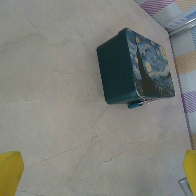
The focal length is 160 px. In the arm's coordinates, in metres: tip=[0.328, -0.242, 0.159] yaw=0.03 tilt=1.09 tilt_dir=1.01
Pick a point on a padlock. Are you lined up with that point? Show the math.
Padlock: pixel (135, 105)
Spot straight below the gripper: (14, 160)
Gap right in the image ~ 0.221 m
Gap up in the image ~ 0.112 m
Image right, in the arm's axes = (cos(yaw), sin(yaw)) = (cos(0.03), sin(0.03)) = (1.000, 0.030)
Image up, in the arm's axes = (-sin(yaw), cos(yaw)) = (-0.030, 1.000)
Move = gap right * image right + gap up * image up = 0.221 * (1.000, 0.030) + 0.112 * (-0.030, 1.000) = (0.218, 0.119) m
Goal = tip + move = (0.328, -0.242) + (0.218, 0.119) = (0.546, -0.123) m
Length of the move = sqrt(0.218**2 + 0.119**2) = 0.248 m
Lined up (within 0.02 m)? 0.248 >= 0.02, so no
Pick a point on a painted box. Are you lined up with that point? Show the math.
Painted box: pixel (136, 67)
Spot straight below the gripper: (14, 160)
Gap right in the image ~ 0.144 m
Gap up in the image ~ 0.150 m
Image right, in the arm's axes = (cos(yaw), sin(yaw)) = (cos(0.03), sin(0.03)) = (1.000, 0.030)
Image up, in the arm's axes = (-sin(yaw), cos(yaw)) = (-0.030, 1.000)
Move = gap right * image right + gap up * image up = 0.144 * (1.000, 0.030) + 0.150 * (-0.030, 1.000) = (0.139, 0.154) m
Goal = tip + move = (0.328, -0.242) + (0.139, 0.154) = (0.467, -0.088) m
Length of the move = sqrt(0.139**2 + 0.154**2) = 0.207 m
Lined up (within 0.02 m)? 0.207 >= 0.02, so no
